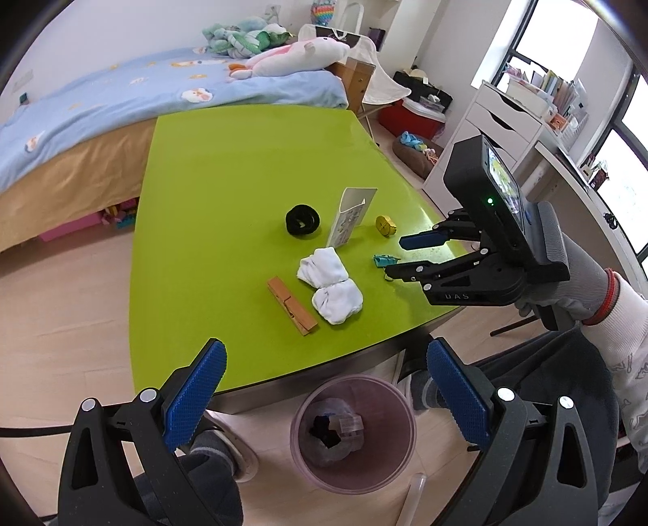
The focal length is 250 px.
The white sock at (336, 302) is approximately 4.1 cm in width.
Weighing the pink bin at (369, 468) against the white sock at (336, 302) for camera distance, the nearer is the white sock.
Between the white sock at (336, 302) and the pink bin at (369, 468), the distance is 38.3 cm.
